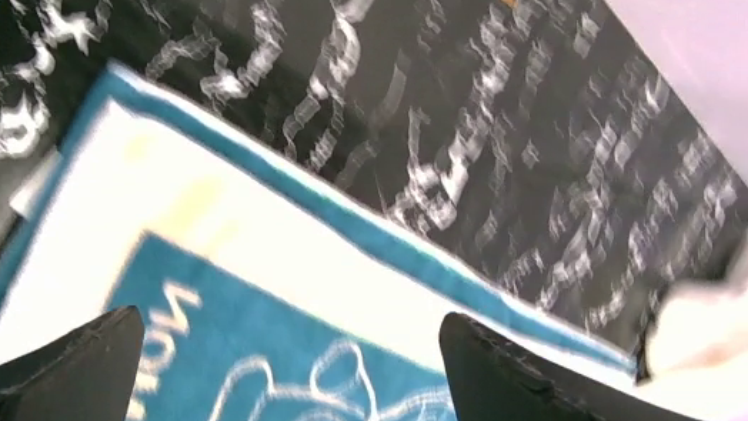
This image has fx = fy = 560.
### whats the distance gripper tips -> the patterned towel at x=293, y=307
21.8 cm

